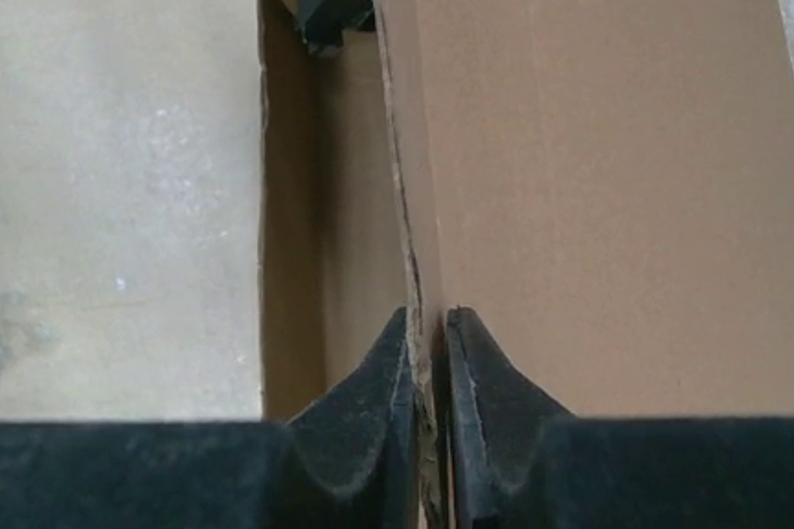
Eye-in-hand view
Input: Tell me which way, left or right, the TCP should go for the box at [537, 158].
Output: right
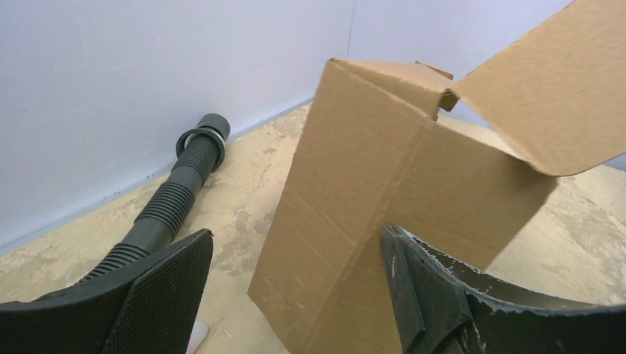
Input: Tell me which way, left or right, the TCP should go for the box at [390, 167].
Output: right
